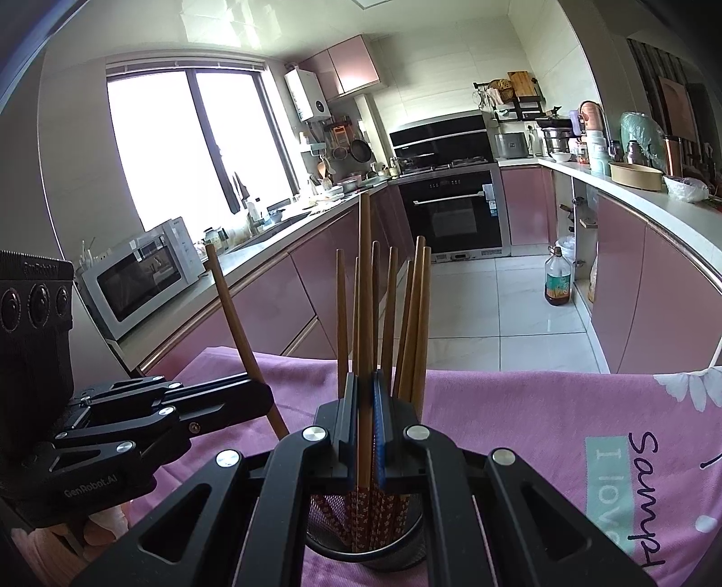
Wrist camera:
From the lens, the microwave at pixel [139, 275] is about 0.64 m away.
Of the spot at pixel [145, 368] and the spot at pixel [262, 142], the one with the larger depth is the spot at pixel [262, 142].
Checking the spot at pixel [209, 277] against the spot at pixel [553, 210], the one with less depth is the spot at pixel [209, 277].
